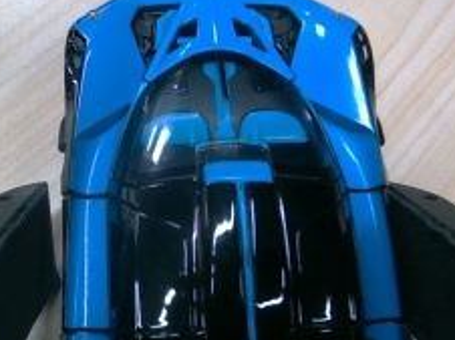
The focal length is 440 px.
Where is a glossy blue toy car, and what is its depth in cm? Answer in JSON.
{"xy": [232, 316], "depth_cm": 6.7}
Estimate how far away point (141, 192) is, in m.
0.077
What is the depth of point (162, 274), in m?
0.071
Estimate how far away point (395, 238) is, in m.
0.079
